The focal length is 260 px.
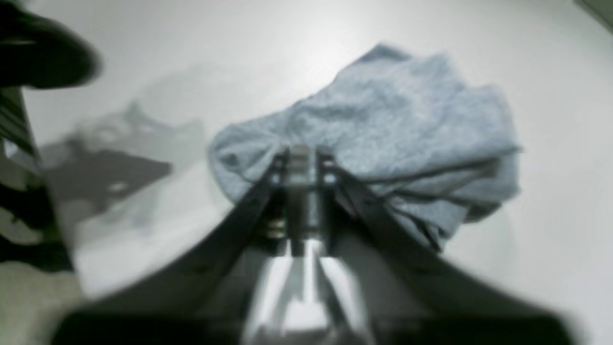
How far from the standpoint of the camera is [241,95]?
33.4 centimetres

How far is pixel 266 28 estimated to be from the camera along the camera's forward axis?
39.5 cm

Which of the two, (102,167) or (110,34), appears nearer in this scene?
(102,167)

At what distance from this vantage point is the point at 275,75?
347 millimetres

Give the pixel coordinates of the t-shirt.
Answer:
(383, 124)

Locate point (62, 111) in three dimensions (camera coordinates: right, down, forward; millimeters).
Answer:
(-317, -79, 335)

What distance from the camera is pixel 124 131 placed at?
31.6 cm

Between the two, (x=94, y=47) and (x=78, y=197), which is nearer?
(x=78, y=197)

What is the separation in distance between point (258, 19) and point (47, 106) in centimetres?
31.3

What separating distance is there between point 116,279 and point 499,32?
1.789ft

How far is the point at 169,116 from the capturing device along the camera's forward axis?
0.323 metres

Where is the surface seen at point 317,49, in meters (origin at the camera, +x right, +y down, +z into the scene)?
(0.014, -0.172, 0.367)

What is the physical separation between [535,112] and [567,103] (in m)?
0.044

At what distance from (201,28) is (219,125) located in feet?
0.645

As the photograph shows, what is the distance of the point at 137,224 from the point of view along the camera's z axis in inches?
10.26

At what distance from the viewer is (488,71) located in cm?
33.1

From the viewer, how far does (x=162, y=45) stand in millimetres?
388
